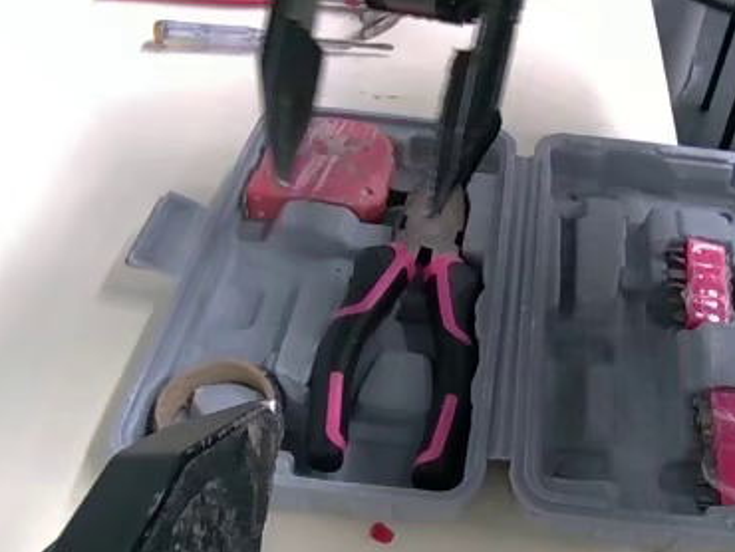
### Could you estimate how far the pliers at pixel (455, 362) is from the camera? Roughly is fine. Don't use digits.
twenty-six centimetres

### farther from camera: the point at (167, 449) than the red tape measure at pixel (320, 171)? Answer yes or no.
no

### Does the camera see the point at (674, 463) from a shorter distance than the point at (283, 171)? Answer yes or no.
yes

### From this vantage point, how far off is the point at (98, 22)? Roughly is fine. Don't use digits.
forty-seven centimetres

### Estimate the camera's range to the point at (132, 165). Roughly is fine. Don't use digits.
thirty-seven centimetres

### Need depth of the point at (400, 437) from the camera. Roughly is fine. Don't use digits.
twenty-five centimetres

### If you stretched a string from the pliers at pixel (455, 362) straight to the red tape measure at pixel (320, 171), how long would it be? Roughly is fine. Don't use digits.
eleven centimetres

